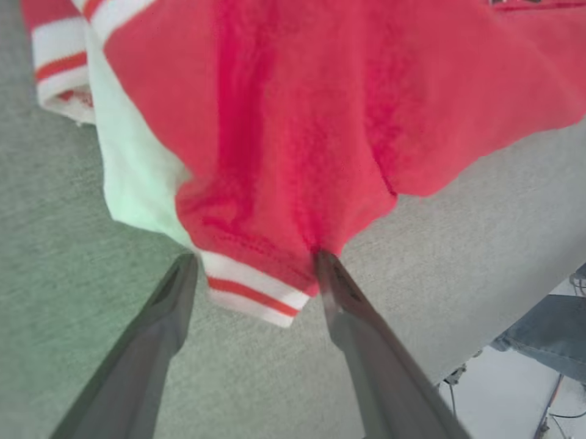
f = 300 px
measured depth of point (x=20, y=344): 10.0 cm
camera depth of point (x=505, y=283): 23.5 cm
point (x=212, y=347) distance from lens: 13.3 cm
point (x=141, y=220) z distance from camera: 9.8 cm
